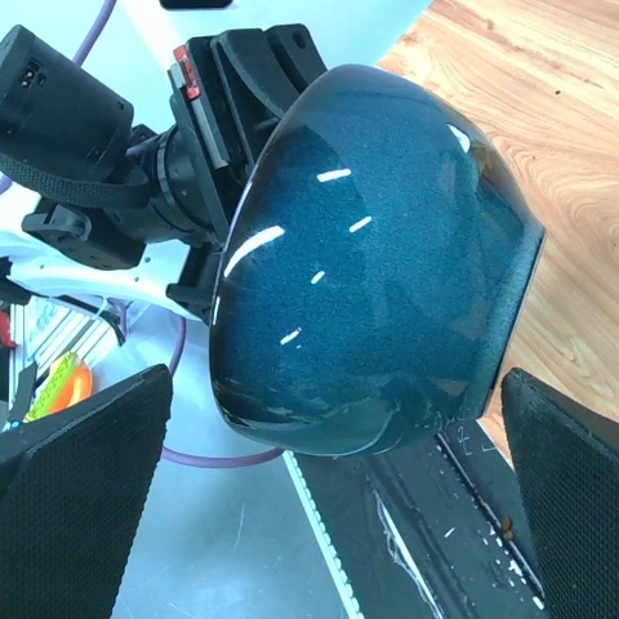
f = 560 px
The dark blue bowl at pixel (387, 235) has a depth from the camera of 125 mm.
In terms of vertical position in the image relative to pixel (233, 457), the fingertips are further up.
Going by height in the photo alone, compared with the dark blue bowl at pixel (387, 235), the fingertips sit lower.
